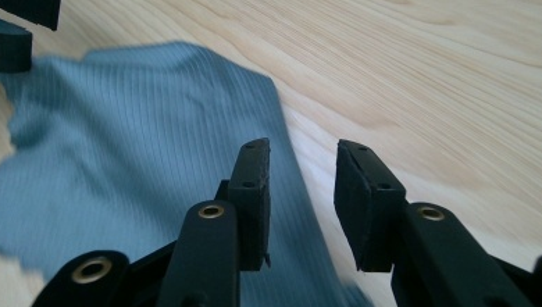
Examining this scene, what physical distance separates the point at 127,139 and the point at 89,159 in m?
0.02

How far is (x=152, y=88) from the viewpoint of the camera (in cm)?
16.4

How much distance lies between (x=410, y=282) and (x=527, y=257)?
9.9cm

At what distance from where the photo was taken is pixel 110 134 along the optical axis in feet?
0.48

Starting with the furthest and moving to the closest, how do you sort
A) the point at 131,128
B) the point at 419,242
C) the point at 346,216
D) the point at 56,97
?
the point at 56,97 → the point at 131,128 → the point at 346,216 → the point at 419,242

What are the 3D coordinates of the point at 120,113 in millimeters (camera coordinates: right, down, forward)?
(-75, -20, 152)

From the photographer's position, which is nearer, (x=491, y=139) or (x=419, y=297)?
(x=419, y=297)

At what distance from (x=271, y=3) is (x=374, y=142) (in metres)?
0.13

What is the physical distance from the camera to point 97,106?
15.7cm

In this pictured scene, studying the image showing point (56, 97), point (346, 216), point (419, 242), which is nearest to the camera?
point (419, 242)

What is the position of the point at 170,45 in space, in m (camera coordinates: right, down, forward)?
(-0.063, -0.069, 0.193)

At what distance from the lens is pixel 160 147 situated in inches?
5.44

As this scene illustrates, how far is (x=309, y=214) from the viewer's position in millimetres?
128

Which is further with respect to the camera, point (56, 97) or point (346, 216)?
point (56, 97)

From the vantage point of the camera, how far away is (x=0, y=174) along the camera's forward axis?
15.5cm

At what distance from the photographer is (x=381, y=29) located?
0.648 ft

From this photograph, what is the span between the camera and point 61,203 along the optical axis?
13.0 cm

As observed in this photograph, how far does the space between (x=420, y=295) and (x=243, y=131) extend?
11.3cm

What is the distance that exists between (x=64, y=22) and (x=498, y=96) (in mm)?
288

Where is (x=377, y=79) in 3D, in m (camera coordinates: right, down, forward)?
(0.063, -0.043, 0.176)

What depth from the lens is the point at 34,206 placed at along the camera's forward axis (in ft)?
0.48

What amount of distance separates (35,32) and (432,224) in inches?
10.67
